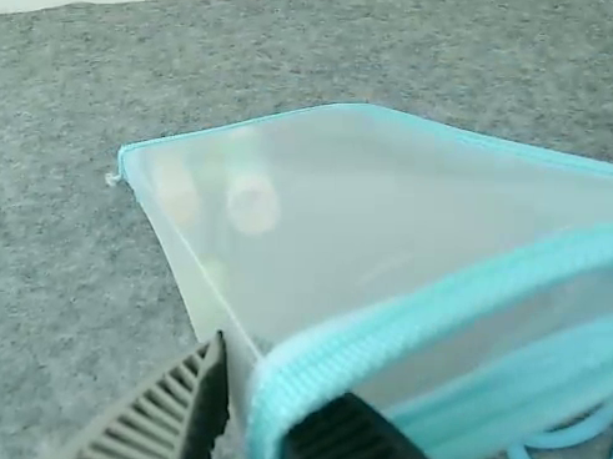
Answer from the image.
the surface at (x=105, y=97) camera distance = 329 mm
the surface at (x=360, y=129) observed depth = 280 mm
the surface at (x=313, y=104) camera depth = 321 mm
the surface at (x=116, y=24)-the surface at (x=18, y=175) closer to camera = the surface at (x=18, y=175)
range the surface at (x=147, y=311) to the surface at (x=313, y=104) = 155 mm
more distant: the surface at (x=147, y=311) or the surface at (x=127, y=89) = the surface at (x=127, y=89)
